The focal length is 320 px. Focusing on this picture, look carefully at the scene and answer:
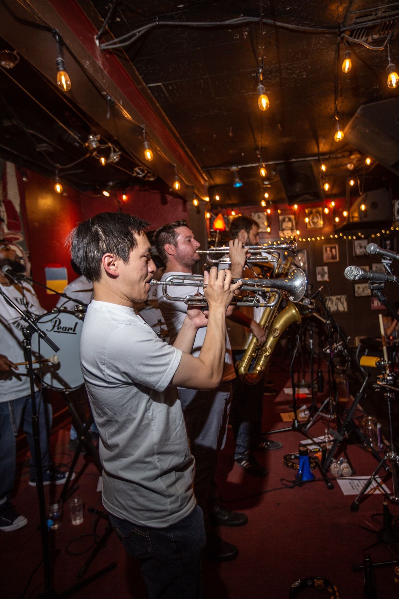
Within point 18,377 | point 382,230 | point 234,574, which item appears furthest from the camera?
point 382,230

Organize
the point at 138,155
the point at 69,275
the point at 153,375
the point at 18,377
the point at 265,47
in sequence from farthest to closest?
1. the point at 69,275
2. the point at 138,155
3. the point at 265,47
4. the point at 18,377
5. the point at 153,375

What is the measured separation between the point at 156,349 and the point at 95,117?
3513 millimetres

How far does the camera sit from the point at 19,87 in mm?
3725

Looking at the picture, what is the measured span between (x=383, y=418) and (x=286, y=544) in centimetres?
292

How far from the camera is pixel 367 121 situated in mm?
4438

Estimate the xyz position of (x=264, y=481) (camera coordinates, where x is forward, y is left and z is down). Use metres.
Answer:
(3.22, -0.65, 1.83)

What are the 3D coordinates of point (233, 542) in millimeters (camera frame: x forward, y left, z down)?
(2463, -264, 1864)

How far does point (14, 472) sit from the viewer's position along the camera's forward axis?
2.87 m

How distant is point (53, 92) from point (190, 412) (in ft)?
13.0

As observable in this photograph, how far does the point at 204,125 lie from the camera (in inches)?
210

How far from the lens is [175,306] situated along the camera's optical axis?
244cm

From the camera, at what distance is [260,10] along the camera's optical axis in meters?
3.03

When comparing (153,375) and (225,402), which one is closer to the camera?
(153,375)

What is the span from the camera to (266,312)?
146 inches

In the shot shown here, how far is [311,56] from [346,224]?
194 inches

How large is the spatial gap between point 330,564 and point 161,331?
297cm

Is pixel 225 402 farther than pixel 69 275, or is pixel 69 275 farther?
pixel 69 275

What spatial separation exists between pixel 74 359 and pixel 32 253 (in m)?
2.69

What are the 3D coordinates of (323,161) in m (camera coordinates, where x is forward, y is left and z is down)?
(7.04, -2.71, -3.03)

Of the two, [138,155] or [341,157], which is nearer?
[138,155]

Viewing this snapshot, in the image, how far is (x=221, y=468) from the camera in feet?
11.4

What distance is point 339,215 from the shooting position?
30.8ft
